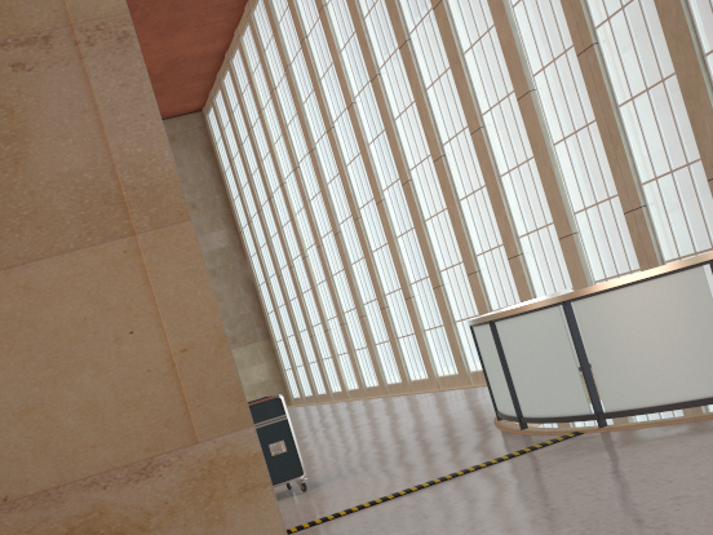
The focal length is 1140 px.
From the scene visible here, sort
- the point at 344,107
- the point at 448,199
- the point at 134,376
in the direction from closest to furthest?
1. the point at 134,376
2. the point at 448,199
3. the point at 344,107

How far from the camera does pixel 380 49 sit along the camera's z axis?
36.4 metres

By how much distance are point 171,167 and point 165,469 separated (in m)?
2.89

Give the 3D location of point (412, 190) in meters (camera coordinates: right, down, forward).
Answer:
(1.79, -2.43, 36.69)

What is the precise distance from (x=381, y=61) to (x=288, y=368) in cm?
3024

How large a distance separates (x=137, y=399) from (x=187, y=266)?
1.35 metres

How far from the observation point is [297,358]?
6091 centimetres

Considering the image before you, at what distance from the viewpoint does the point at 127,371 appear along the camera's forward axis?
1075 cm

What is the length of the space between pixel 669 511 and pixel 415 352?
32655 mm

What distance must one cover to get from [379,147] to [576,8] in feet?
50.4

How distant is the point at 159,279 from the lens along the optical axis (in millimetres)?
10910

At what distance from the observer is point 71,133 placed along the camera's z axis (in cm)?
1093

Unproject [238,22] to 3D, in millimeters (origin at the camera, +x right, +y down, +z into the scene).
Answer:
(-5313, -10964, 52511)

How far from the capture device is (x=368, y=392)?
159ft

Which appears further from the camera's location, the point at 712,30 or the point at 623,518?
the point at 712,30

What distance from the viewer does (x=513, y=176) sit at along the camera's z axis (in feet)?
97.1

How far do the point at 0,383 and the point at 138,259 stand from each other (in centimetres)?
171

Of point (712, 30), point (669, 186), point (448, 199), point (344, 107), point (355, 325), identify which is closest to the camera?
point (712, 30)

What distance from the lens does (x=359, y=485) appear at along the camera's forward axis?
15973 millimetres

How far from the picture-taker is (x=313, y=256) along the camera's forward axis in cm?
5171

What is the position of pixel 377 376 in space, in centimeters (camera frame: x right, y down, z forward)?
(87, 445, 4631)

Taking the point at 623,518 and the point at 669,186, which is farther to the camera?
the point at 669,186

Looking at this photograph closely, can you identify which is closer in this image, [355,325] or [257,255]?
[355,325]
